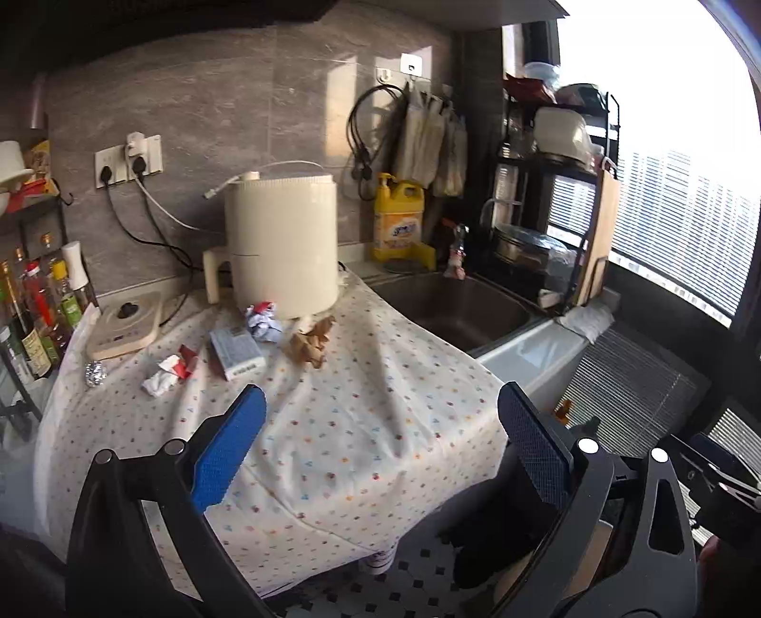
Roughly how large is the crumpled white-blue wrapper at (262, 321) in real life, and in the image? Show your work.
Real size ~ 6.4 cm
Opposite edges: (257, 304), (269, 342)
Size in pixels = sqrt((269 - 257)**2 + (342 - 304)**2) = 40 px
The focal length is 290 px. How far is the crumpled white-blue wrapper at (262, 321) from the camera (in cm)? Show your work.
Depth = focal length * real size / size in pixels = 290 * 6.4 / 40 = 46.4 cm
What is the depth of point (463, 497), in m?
0.634
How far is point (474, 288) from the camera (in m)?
0.739
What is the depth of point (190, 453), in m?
0.063
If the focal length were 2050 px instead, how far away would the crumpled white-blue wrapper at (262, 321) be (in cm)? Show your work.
Depth = focal length * real size / size in pixels = 2050 * 6.4 / 40 = 328.0 cm
